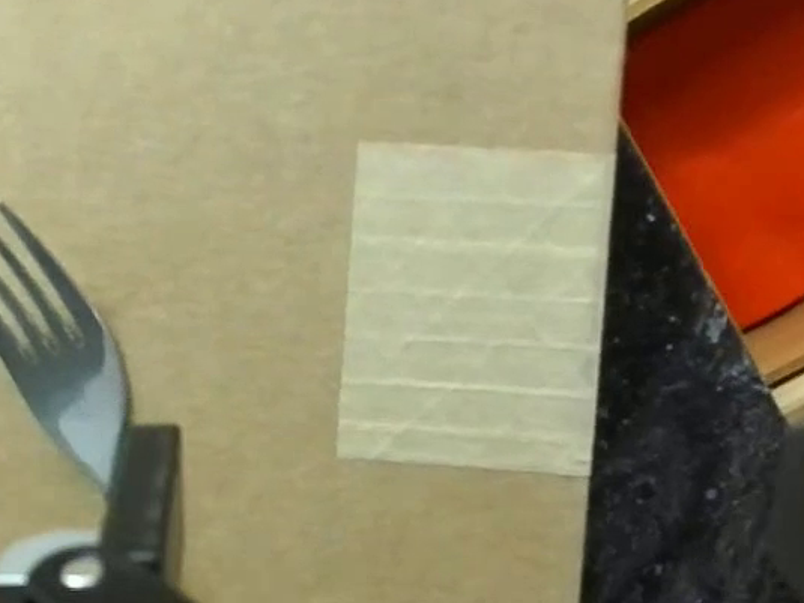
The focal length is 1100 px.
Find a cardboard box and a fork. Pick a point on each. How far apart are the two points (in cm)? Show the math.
Cardboard box: pixel (212, 39), depth ≈ 24.5 cm
Fork: pixel (77, 390), depth ≈ 26.4 cm
Difference across the image ≈ 8.5 cm
Depth difference = 26.4 - 24.5 = 1.9 cm
Straight-line distance = √(difference across the image² + depth difference²) = √(8.5² + 1.9²) = 8.7 cm
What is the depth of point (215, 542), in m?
0.273
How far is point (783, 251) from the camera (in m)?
0.459
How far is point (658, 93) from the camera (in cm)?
44.9
